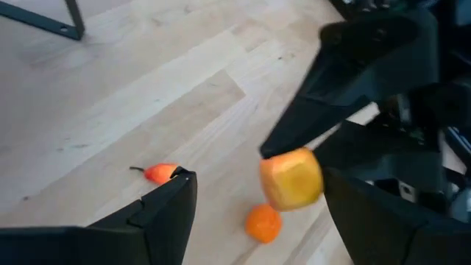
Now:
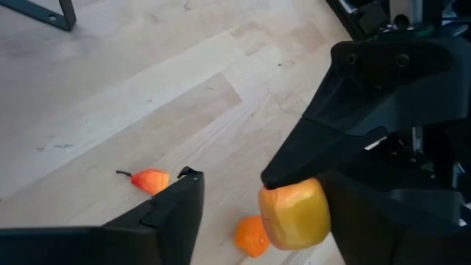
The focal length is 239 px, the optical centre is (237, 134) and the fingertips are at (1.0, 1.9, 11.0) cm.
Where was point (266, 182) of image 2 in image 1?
[263, 154]
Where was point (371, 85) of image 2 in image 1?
[355, 61]
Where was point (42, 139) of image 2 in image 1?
[58, 141]
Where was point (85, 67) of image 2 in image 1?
[96, 72]
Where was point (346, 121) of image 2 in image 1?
[333, 94]
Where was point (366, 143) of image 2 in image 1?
[351, 111]
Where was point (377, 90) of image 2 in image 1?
[361, 64]
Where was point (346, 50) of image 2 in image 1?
[332, 31]
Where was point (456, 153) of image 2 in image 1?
[439, 119]
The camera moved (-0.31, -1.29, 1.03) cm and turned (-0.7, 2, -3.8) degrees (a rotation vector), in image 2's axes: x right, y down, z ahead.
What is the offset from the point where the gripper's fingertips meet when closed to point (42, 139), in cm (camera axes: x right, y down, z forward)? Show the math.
In image 1: (58, 141)
Lens distortion: small
With the camera's turn undone = (58, 141) rotated by (0.7, -2, 3.8) degrees = (45, 126)
Shift in y = 126 − 139 = -13 px
Pixels from centre = 126 − 134 = -8 px
Depth = (focal length × move down − pixels from centre × move ahead) / shift = (239 × (-1.29) − (-8) × 1.03) / (-13) = (-308.31 − (-8.24)) / (-13) = -300.07 / (-13) = 23.1 cm
Right of the camera ≈ -19.1 cm
Down from the camera ≈ 0.4 cm
From the fingertips = (right, down, depth) − fingertips = (-19.1, 0.4, 23.1) − (1.0, 1.9, 11.0) = (-20.1, -1.5, 12.1) cm
Would the fingertips close on that exact spot? no
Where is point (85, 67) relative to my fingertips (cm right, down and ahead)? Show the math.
In image 1: (96, 72)
Lens distortion: small
With the camera's turn undone = (96, 72) rotated by (0.7, -2, 3.8) degrees = (89, 58)
Shift in y = 58 − 67 = -9 px, too small to triangulate
Estimated depth ≈ 25.4 cm
Right of the camera ≈ -16.3 cm
Down from the camera ≈ -7.3 cm
From the fingertips = (right, down, depth) − fingertips = (-16.3, -7.3, 25.4) − (1.0, 1.9, 11.0) = (-17.3, -9.2, 14.4) cm
Would the fingertips close on that exact spot? no
